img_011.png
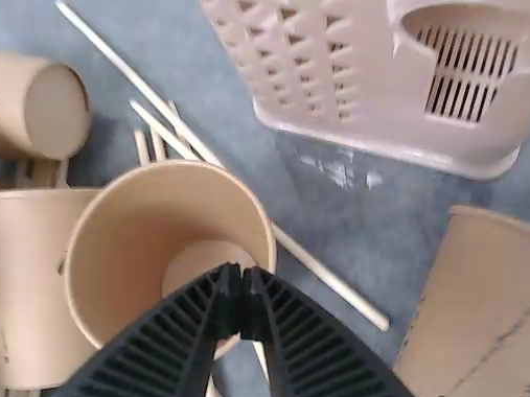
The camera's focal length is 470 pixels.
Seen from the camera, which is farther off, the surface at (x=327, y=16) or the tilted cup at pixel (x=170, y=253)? the tilted cup at pixel (x=170, y=253)
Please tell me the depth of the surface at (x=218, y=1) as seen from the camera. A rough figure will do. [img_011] roughly 0.17 m
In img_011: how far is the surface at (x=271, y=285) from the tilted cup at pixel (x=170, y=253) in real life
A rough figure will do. roughly 0.13 m
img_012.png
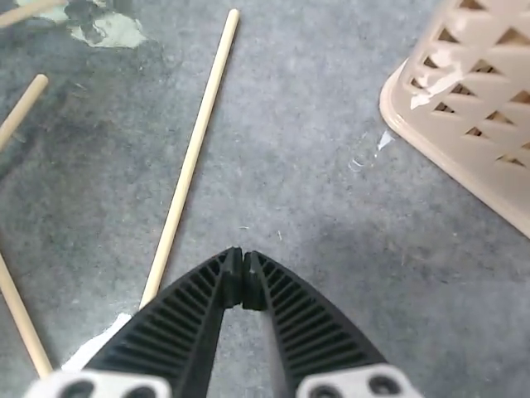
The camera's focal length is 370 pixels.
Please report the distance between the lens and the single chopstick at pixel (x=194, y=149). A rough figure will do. roughly 0.19 m
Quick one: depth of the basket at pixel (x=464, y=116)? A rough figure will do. roughly 0.14 m
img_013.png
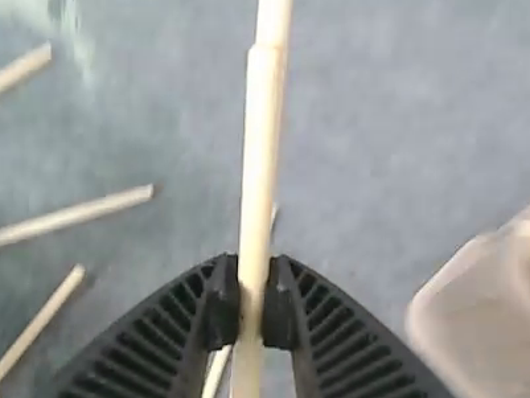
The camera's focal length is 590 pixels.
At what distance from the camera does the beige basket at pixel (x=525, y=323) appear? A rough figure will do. roughly 0.17 m
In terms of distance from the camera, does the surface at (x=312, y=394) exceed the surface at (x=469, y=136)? no
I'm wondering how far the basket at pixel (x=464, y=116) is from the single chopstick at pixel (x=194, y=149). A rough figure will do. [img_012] roughly 0.12 m
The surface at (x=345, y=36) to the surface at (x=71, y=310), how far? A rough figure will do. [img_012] roughly 0.19 m
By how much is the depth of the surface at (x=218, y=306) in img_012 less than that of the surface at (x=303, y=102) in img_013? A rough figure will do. 0.23 m
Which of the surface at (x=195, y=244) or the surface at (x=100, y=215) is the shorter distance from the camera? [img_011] the surface at (x=100, y=215)
